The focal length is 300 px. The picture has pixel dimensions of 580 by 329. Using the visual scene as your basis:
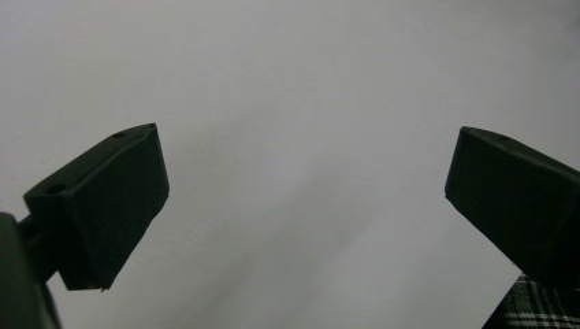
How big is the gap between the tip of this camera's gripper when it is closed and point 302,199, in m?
0.073

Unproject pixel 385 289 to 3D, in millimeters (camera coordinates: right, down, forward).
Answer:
(49, 65, 154)

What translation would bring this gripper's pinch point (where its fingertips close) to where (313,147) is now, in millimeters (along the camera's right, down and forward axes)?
(11, -7, 89)

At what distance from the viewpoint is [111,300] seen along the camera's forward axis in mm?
139

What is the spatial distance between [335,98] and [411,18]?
14.0 centimetres

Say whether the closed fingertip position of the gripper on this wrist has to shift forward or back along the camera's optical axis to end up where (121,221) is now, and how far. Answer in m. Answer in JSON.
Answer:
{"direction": "back", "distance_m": 0.040}

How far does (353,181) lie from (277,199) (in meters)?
0.050

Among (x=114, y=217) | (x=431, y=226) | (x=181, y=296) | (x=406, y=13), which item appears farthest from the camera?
(x=406, y=13)

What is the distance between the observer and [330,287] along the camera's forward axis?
15.2 centimetres

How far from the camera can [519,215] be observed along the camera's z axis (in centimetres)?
7.2

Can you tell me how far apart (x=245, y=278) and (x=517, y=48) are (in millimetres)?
318

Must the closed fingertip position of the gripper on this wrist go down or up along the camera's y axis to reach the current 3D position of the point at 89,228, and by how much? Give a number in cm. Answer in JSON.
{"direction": "down", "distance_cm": 1.7}

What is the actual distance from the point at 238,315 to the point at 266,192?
6.7 cm

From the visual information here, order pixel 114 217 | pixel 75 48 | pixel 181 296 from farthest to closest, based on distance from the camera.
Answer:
pixel 75 48
pixel 181 296
pixel 114 217

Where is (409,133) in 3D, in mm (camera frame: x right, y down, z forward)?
(85, -22, 211)

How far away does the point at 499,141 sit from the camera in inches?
3.13

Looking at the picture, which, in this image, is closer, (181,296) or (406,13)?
(181,296)

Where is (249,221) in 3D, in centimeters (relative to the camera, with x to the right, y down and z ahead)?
(-2.3, 3.2, 16.6)

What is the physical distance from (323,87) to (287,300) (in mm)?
152

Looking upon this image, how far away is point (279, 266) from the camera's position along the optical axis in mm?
155

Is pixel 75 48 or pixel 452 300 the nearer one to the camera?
pixel 452 300

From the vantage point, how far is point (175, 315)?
139mm

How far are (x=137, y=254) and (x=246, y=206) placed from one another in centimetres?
6.1

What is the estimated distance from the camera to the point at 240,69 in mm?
228

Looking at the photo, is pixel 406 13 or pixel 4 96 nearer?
pixel 4 96

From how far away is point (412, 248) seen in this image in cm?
16.8

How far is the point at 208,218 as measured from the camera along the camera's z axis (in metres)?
0.165
